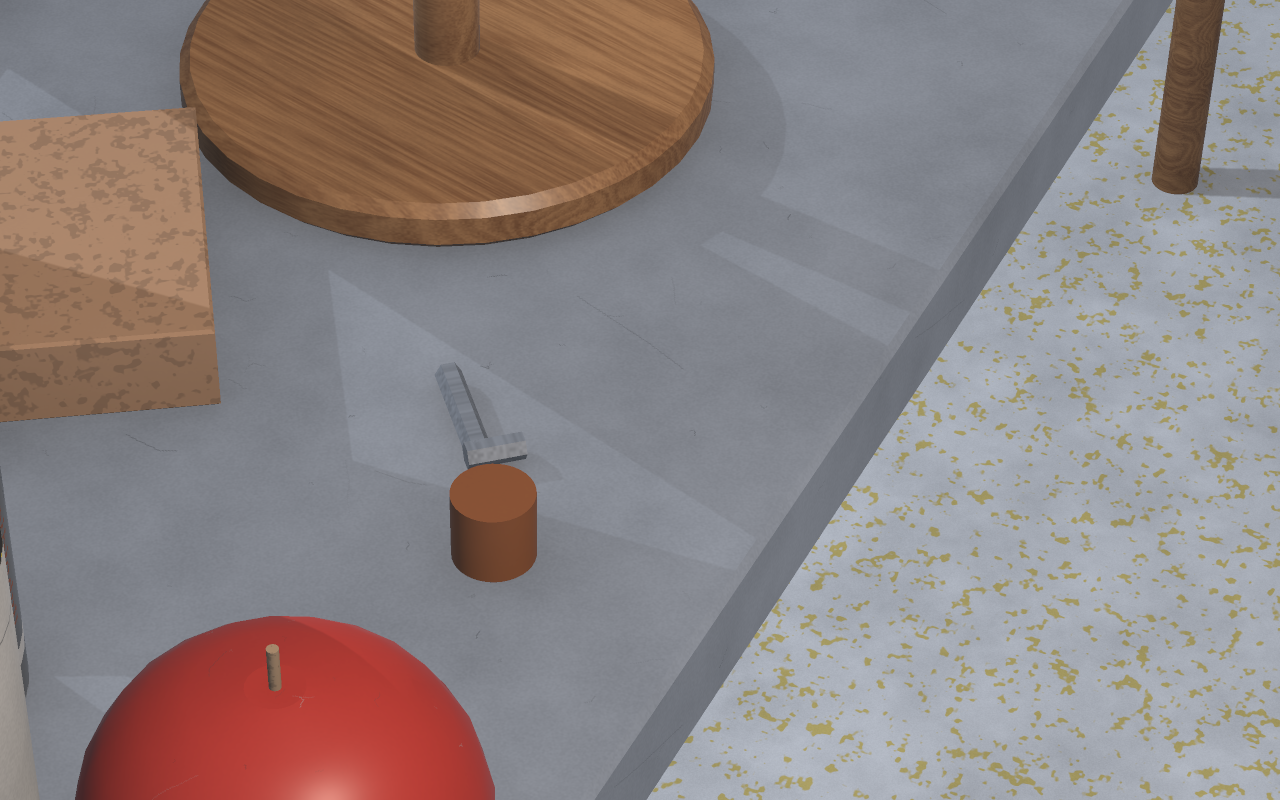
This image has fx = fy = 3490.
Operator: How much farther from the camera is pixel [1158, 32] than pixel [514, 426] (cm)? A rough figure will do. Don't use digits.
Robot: one hundred thirty-nine centimetres
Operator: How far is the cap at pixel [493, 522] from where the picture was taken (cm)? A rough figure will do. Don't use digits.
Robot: seventy-nine centimetres
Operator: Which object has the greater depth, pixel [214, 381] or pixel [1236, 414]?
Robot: pixel [1236, 414]
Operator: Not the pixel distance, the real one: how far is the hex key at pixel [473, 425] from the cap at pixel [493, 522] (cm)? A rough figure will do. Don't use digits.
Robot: five centimetres
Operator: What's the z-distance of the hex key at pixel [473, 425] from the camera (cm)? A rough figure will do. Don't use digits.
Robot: eighty-four centimetres
